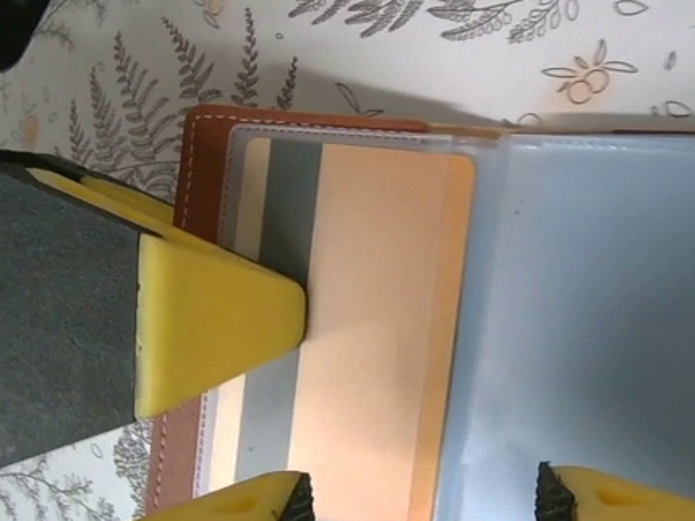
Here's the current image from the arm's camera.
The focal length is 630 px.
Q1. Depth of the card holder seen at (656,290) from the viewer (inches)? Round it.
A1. 4 inches or so.

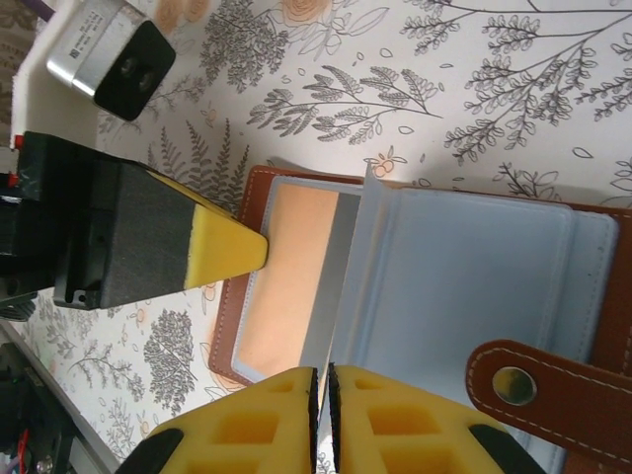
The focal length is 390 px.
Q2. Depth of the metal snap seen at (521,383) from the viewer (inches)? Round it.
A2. 4 inches or so.

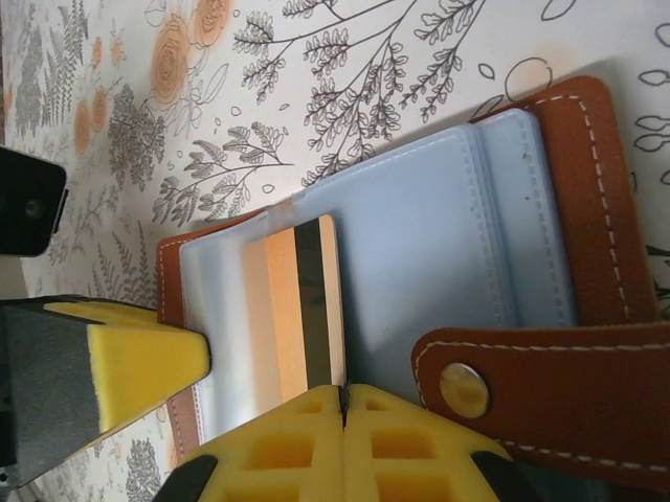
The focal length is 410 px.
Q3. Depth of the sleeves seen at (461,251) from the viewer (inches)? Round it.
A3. 3 inches or so.

